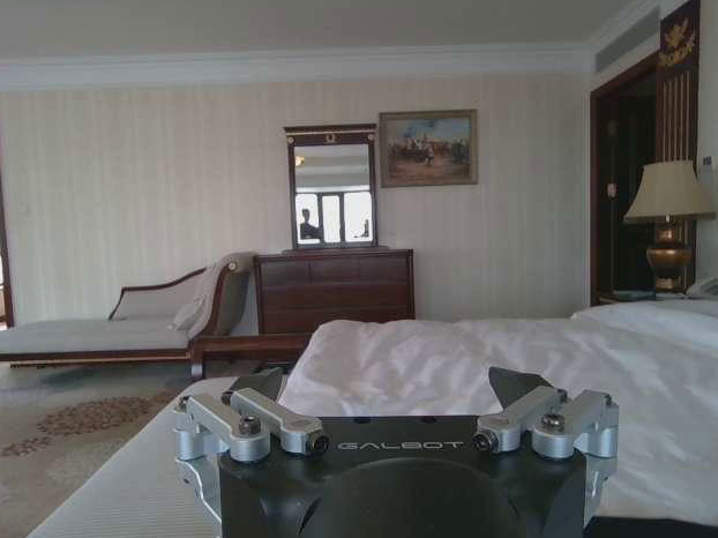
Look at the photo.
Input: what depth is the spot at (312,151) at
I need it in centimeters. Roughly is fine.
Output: 365cm
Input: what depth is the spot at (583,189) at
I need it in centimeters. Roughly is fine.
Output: 377cm
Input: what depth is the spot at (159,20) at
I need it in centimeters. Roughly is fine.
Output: 302cm
